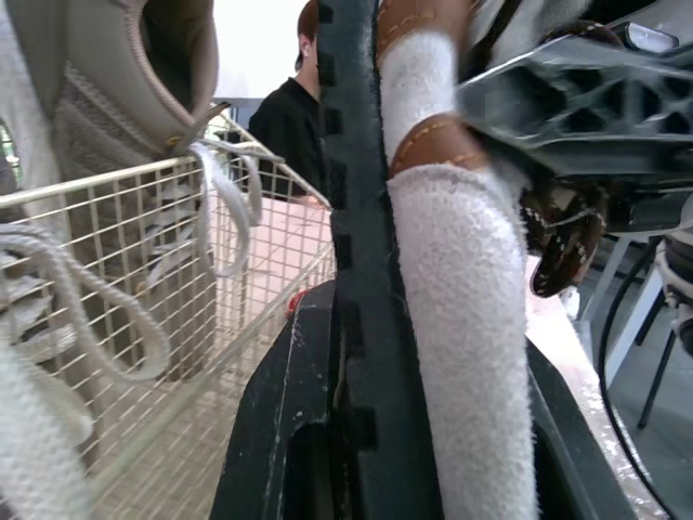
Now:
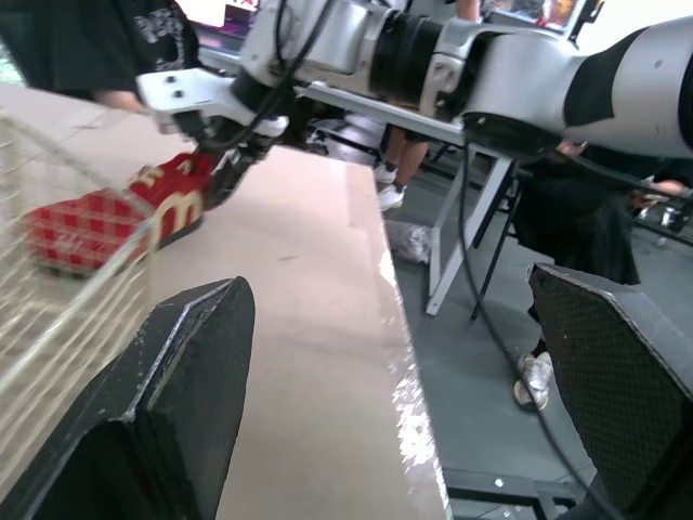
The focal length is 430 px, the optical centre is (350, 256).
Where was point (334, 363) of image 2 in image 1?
hidden
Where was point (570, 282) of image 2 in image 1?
on the gripper
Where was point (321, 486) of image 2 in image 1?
out of view
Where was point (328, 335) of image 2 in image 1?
hidden
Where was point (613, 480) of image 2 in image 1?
on the gripper
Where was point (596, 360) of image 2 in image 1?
on the gripper
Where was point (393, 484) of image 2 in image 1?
out of view
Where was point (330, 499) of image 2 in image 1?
out of view
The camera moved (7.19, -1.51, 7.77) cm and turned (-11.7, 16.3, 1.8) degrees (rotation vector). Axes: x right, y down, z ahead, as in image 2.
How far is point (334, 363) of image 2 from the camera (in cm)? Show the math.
Match in image 1: hidden, so can't triangulate
Depth by eye ≈ 30.7 cm
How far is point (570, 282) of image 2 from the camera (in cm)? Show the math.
Match in image 1: it moves with the camera, so can't triangulate
Depth by eye ≈ 8.5 cm
